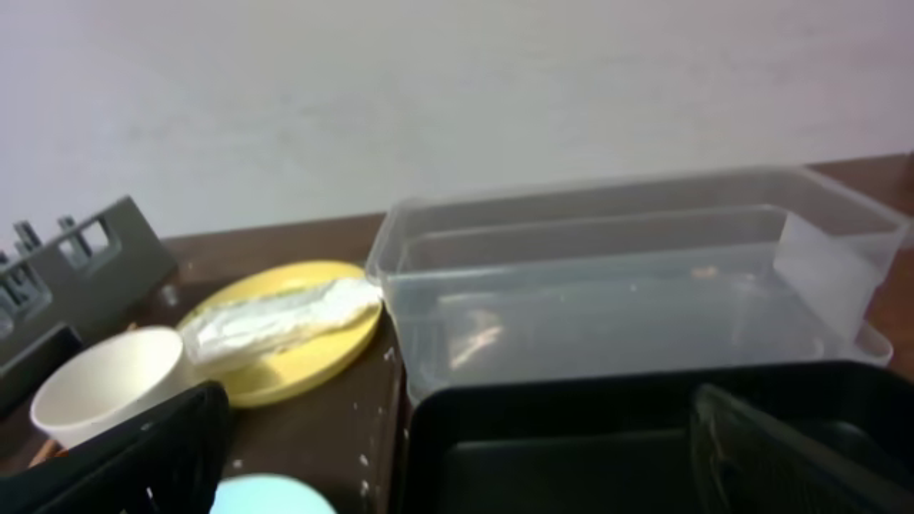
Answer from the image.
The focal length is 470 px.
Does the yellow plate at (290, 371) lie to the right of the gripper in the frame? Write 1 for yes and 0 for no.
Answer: 0
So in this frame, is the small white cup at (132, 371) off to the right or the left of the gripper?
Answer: Left
